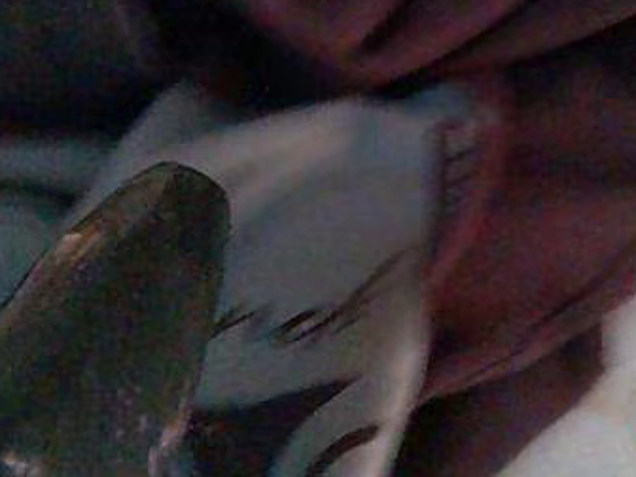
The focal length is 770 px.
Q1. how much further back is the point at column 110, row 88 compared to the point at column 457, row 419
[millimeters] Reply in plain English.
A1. In this image, the point at column 110, row 88 is behind the point at column 457, row 419 by roughly 53 mm.

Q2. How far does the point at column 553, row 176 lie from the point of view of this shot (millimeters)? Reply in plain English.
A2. The camera sees the point at column 553, row 176 at a depth of 190 mm.

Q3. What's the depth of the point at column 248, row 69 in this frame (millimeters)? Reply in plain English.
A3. The picture puts the point at column 248, row 69 at a depth of 206 mm.

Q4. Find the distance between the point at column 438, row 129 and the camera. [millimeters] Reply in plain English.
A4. The estimated depth of the point at column 438, row 129 from the camera is 190 mm.

